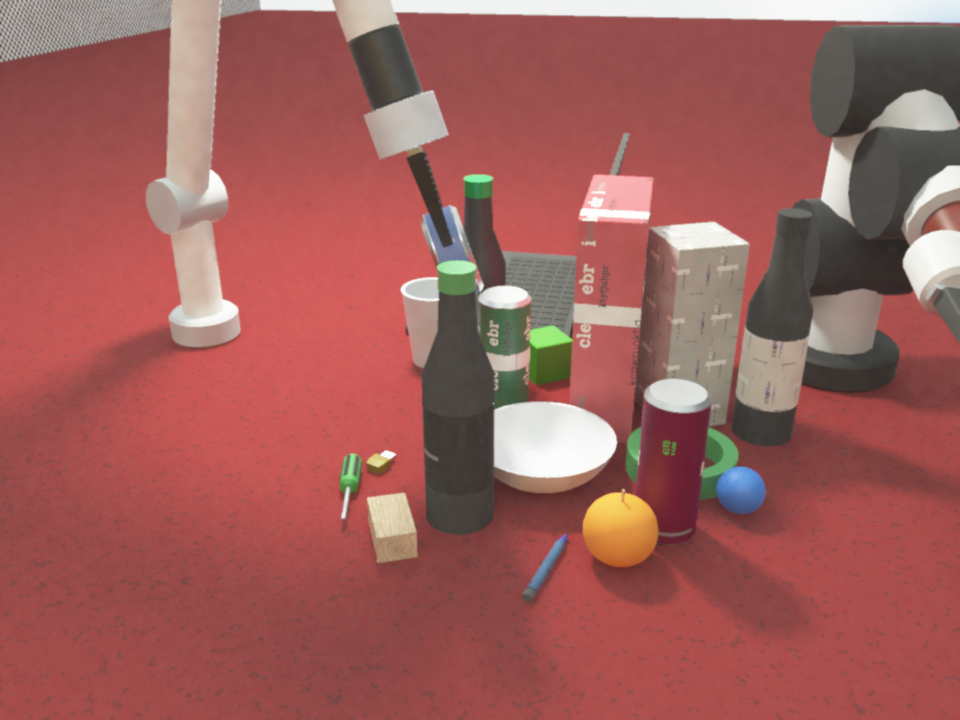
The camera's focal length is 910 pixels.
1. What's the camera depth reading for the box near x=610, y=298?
33.3 inches
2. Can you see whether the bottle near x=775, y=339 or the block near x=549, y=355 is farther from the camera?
the block
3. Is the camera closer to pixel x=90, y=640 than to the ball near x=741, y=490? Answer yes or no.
yes
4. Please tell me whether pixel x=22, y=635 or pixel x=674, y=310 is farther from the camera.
pixel x=674, y=310
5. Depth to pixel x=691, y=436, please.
28.0 inches
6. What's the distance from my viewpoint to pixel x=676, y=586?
28.1 inches
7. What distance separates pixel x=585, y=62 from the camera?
131.4 inches
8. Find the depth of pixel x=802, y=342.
33.8 inches
